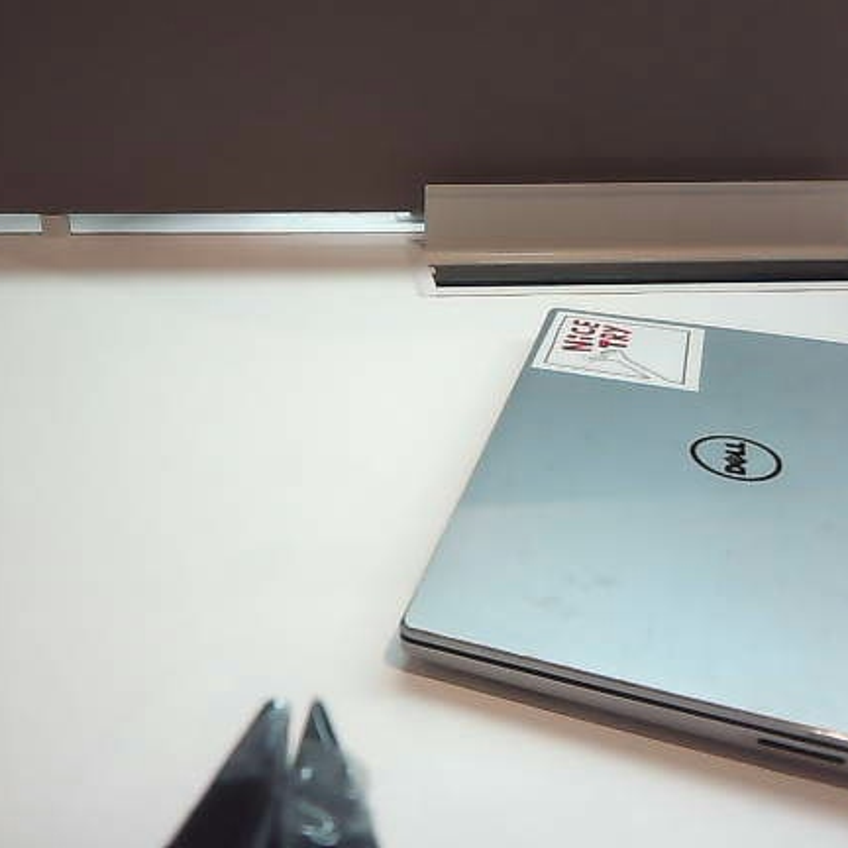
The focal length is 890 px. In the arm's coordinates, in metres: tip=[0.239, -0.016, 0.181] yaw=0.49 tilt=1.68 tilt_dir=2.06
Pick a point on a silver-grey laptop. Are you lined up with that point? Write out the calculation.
Silver-grey laptop: at (717, 536)
Spot straight below the gripper: below the image
Gap right in the image ≈ 0.145 m
Gap up in the image ≈ 0.244 m
Image right, in the arm's axes = (cos(yaw), sin(yaw)) = (cos(0.49), sin(0.49)) = (0.882, 0.471)
Image up, in the arm's axes = (-sin(yaw), cos(yaw)) = (-0.471, 0.882)
Move = gap right · image right + gap up · image up = 0.145 · (0.882, 0.471) + 0.244 · (-0.471, 0.882) = (0.013, 0.284) m
Target = tip + move = (0.239, -0.016) + (0.013, 0.284) = (0.252, 0.268) m
Distance to move = √(0.013² + 0.284²) = 0.284 m
Lined up (within 0.02 m)? 0.284 ≥ 0.02, so no
